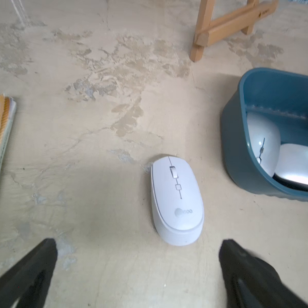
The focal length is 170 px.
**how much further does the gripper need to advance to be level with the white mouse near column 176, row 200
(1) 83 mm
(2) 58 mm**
1

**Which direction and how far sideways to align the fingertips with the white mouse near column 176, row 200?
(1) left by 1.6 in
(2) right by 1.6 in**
2

